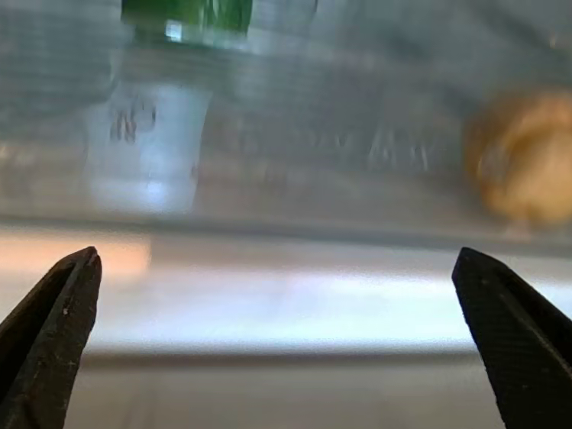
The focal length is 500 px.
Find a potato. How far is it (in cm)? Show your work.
Position in the image: (534, 156)
Edge pixels: (534, 90), (534, 224)
Span in the image = 224 - 90 = 134 px
Actual span ≈ 6.6 cm
Depth = focal length · actual span / span in the image = 500 · 6.6 / 134 = 24.6 cm
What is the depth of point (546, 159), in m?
0.246
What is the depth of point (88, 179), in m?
0.199
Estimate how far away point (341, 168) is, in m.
0.226
